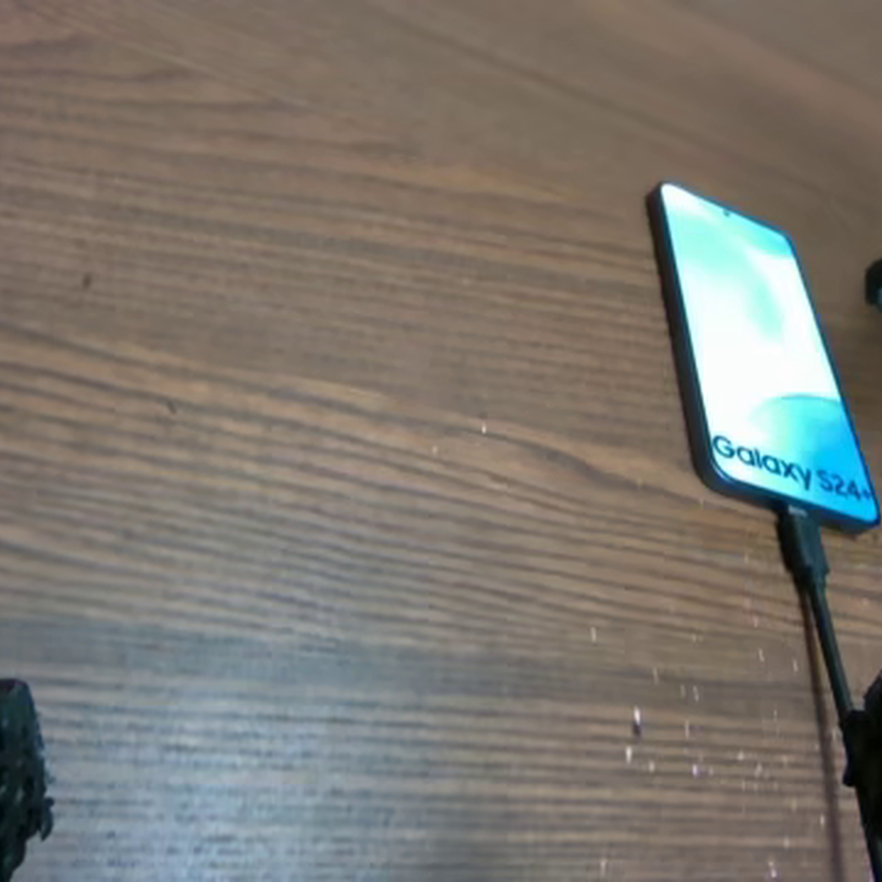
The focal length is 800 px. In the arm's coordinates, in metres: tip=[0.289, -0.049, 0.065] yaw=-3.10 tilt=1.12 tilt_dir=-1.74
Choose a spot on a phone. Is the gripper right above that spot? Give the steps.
Phone: pixel (775, 442)
Where the gripper would land: (259, 829)
Gap right in the picture ≈ 0.163 m
Gap up in the picture ≈ 0.134 m
Picture right, in the arm's axes = (cos(yaw), sin(yaw)) = (cos(-3.10), sin(-3.10)) = (-0.999, -0.042)
Picture up, in the arm's axes = (-sin(yaw), cos(yaw)) = (0.042, -0.999)
Move = gap right × picture right + gap up × picture up = 0.163 × (-0.999, -0.042) + 0.134 × (0.042, -0.999) = (-0.157, -0.141) m
New position = tip + move = (0.289, -0.049) + (-0.157, -0.141) = (0.132, -0.190) m
Distance to move = √((-0.157)² + (-0.141)²) = 0.211 m
Lined up (within 0.02 m)? 0.211 ≥ 0.02, so no
